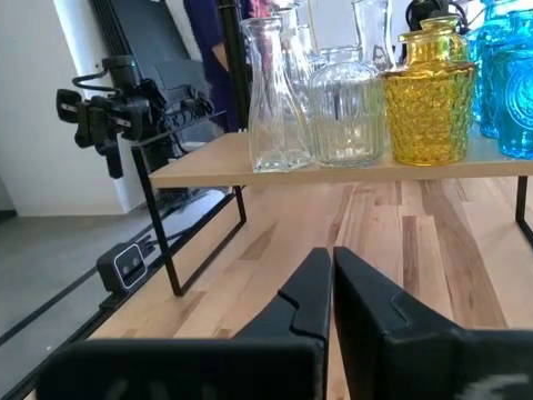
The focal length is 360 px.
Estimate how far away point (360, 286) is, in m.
0.077
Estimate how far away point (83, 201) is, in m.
3.249
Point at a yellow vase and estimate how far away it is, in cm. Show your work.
Location: (430, 87)
Endpoints: (429, 29), (429, 165)
Size in the image = 165 − 29 = 136 px
Real size ≈ 10.4 cm
Depth = focal length × real size / size in the image = 360 × 10.4 / 136 = 27.5 cm
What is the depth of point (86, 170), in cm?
309.9
